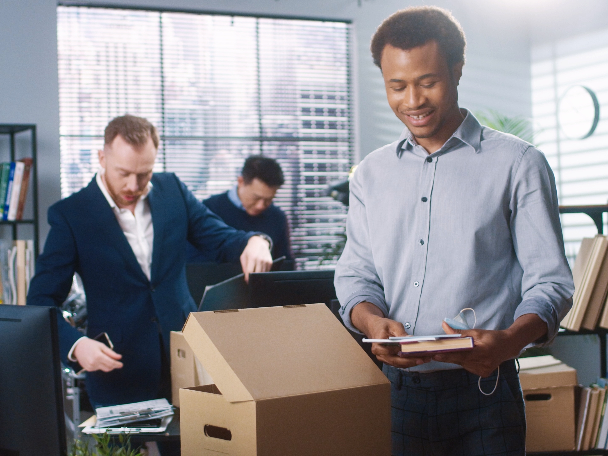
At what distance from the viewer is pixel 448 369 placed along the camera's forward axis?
4.68 feet

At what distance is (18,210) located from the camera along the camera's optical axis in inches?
143

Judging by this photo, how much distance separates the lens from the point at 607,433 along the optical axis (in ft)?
8.53

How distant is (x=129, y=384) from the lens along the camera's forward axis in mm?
2353

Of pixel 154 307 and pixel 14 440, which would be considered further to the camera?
pixel 154 307

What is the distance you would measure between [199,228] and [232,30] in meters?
2.63

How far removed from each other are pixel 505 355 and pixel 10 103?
11.6ft

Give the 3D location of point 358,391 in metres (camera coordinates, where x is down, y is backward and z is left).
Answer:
(0.29, -1.16, -0.10)

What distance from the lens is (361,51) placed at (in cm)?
506

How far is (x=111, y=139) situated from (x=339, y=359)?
1.51 m

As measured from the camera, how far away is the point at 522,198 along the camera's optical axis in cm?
141

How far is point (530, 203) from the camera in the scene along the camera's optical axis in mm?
1396

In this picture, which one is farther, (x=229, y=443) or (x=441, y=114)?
(x=441, y=114)

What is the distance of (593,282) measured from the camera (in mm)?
2536

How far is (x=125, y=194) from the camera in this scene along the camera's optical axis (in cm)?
242

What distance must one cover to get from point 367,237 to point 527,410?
4.12ft

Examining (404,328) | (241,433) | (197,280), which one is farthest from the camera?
(197,280)

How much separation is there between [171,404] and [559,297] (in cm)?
130

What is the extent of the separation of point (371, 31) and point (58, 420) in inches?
175

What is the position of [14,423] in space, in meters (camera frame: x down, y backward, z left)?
(0.36, -1.22, 0.54)

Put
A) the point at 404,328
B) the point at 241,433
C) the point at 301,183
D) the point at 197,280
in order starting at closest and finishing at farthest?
the point at 241,433, the point at 404,328, the point at 197,280, the point at 301,183

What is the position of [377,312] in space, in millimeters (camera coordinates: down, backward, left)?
(187, -1484, -162)

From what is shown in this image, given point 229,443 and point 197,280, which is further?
point 197,280
